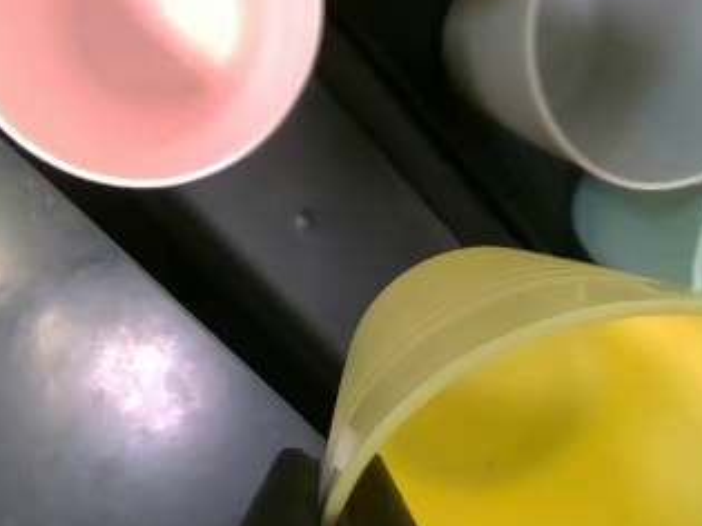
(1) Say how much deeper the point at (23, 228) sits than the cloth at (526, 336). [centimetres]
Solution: cloth not found
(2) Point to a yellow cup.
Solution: (660, 475)
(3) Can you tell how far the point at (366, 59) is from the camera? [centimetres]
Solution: 23.9
